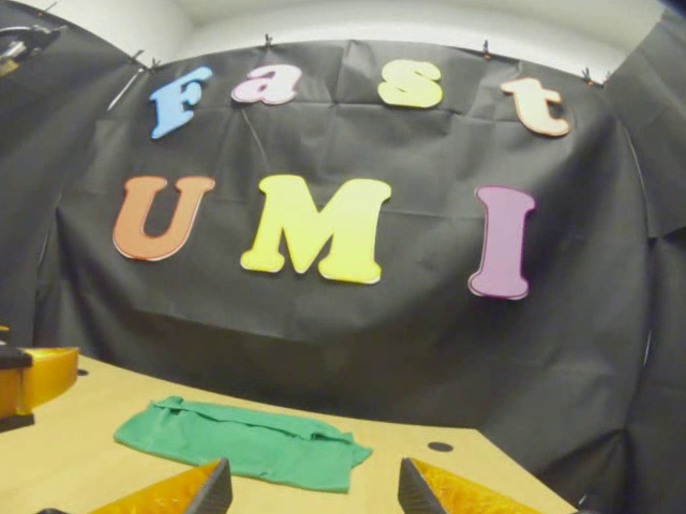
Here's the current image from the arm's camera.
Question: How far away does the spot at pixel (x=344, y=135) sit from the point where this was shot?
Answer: 92.7 cm

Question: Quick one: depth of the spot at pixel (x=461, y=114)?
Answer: 90.9 cm

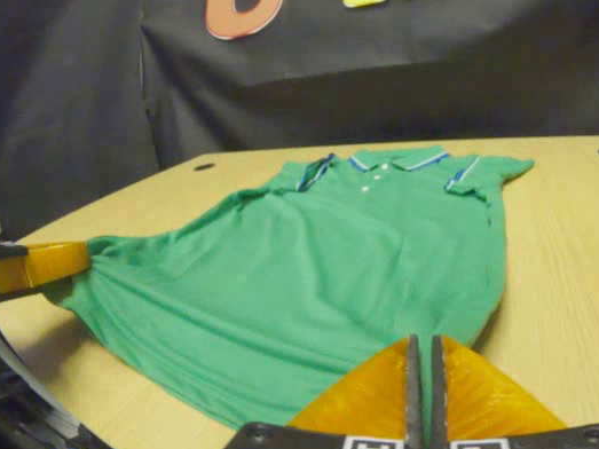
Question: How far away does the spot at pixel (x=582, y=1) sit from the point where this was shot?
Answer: 40.7 cm

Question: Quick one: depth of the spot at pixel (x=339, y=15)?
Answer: 70.8 cm

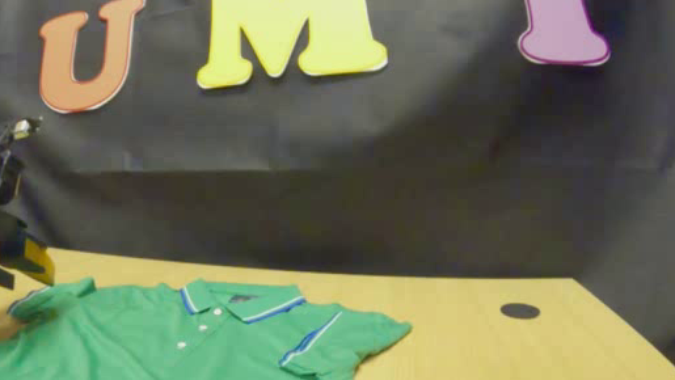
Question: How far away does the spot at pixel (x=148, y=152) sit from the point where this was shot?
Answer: 74.2 cm

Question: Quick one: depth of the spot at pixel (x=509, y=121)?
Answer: 61.4 cm

